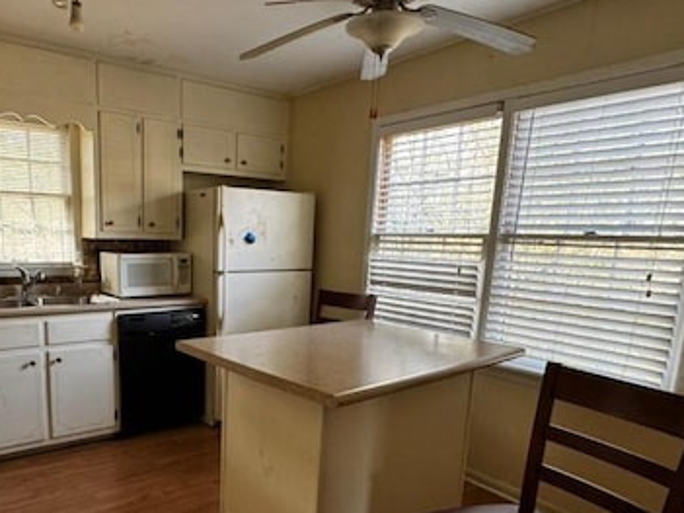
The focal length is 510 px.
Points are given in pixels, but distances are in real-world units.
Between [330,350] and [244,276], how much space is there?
1.60 meters

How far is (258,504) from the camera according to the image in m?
1.90

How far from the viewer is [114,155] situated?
3302 millimetres

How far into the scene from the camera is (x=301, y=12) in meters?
2.83

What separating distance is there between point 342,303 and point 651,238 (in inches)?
59.5

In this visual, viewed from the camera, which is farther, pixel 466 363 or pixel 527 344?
pixel 527 344

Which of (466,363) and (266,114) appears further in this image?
(266,114)

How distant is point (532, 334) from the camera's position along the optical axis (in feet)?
9.42

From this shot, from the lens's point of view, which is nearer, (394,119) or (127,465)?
(127,465)

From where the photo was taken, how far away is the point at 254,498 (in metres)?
1.91

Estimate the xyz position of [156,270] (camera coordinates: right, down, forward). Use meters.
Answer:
(-1.30, 0.10, 3.37)

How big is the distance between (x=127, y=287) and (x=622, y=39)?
9.50ft

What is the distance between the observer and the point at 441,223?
3.30m

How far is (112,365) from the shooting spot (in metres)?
2.98

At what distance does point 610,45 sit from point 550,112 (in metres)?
0.33

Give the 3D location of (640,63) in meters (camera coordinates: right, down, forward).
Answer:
(1.21, -0.78, 2.60)

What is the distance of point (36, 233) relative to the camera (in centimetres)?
313

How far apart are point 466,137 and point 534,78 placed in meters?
0.43

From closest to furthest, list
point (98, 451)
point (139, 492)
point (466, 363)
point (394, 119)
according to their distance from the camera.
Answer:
point (466, 363), point (139, 492), point (98, 451), point (394, 119)

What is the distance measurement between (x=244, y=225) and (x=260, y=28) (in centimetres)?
116

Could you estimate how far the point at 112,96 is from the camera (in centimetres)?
329

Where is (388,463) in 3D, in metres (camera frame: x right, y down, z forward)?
(0.17, 0.79, 1.91)

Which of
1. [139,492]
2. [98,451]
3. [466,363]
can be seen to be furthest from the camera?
[98,451]
